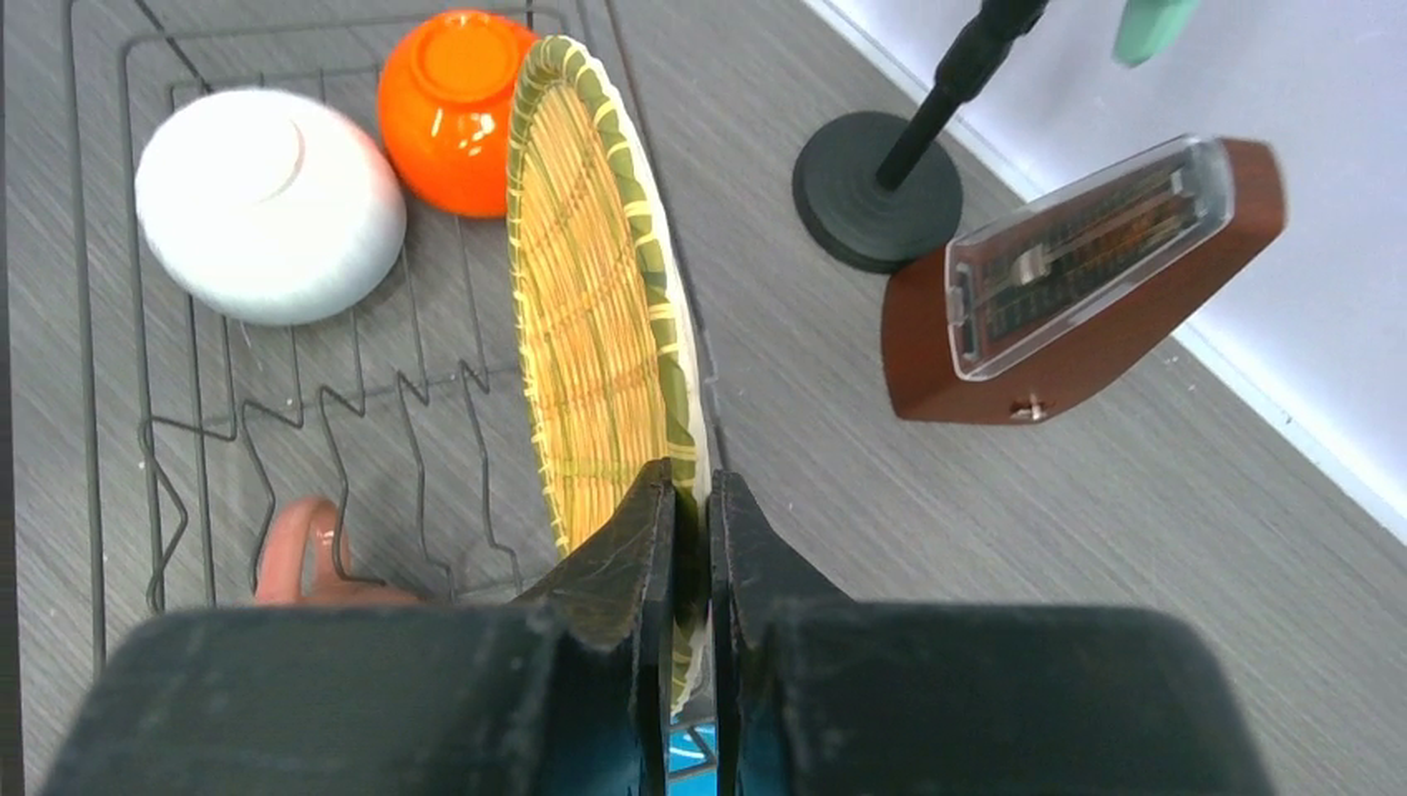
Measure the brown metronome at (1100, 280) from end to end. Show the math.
Real span ~ 20.5 cm
Edges: (888, 385), (1281, 192)
Span in the image = sqrt((1281 - 888)**2 + (385 - 192)**2) = 438 px
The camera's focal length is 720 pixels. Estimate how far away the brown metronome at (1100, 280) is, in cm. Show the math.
Depth = focal length * real span / span in the image = 720 * 20.5 / 438 = 33.7 cm
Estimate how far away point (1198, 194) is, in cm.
25.4
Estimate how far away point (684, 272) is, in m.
0.424
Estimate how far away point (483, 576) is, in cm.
36.7
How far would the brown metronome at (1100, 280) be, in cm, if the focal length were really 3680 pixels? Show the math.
Depth = focal length * real span / span in the image = 3680 * 20.5 / 438 = 172.2 cm
